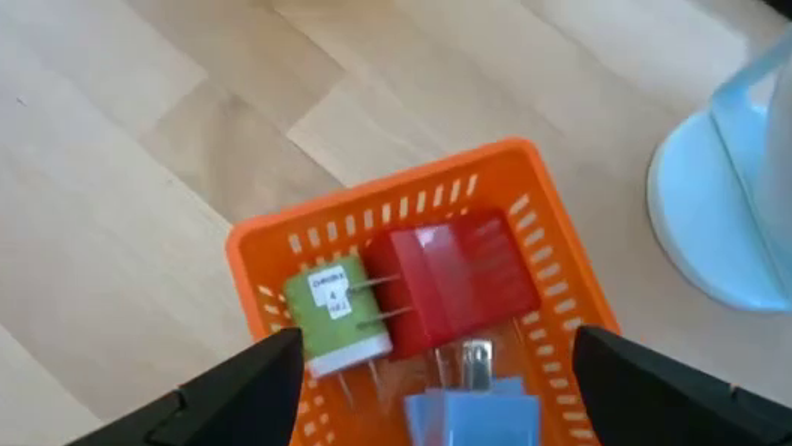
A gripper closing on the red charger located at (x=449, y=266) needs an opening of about 4 centimetres.
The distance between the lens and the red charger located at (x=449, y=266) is 18 centimetres.
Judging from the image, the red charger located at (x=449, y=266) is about 6 centimetres long.
